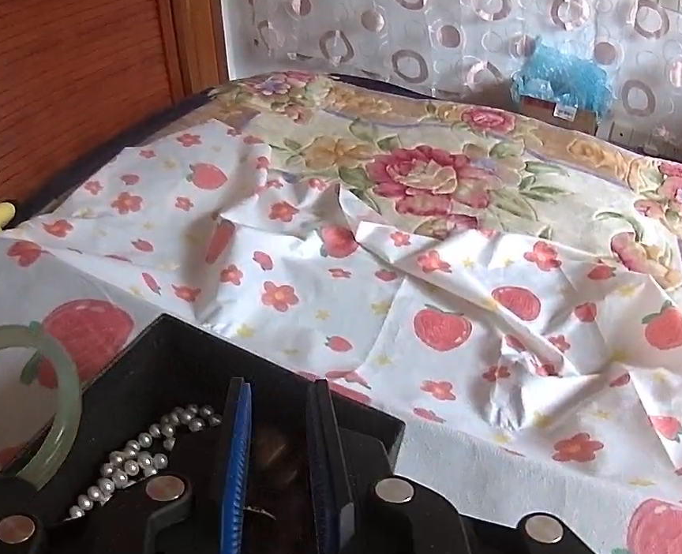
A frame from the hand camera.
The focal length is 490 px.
Is the surface at <41, 396> nearer the camera than the surface at <676, 88>, or is it the reverse?
the surface at <41, 396>
Is the surface at <499, 51> nearer the camera than the surface at <79, 318>, or is it the reverse?
the surface at <79, 318>
Is the surface at <522, 440> nearer the camera than the surface at <177, 282>, or is it the reverse?
the surface at <522, 440>
Need depth of the surface at <653, 152> from the camera. A rough figure will do.
around 1.56 m
What's the as-the-crow-flies distance from the surface at <41, 396> to the surface at <653, 152>? A rough figure will do.
around 2.00 m
How far is the surface at <177, 282> to the surface at <676, 88>? A rough figure will do.
around 1.82 m
